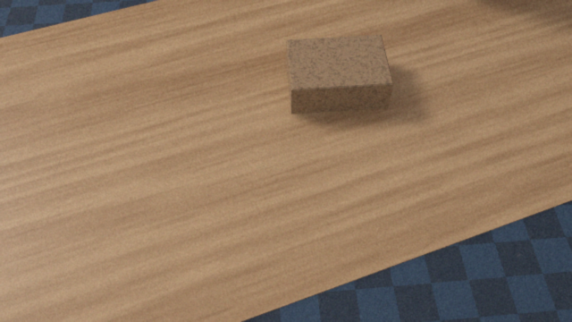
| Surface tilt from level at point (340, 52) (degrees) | 0° |
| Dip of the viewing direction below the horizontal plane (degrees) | 55° |
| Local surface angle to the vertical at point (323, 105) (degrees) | 0° |
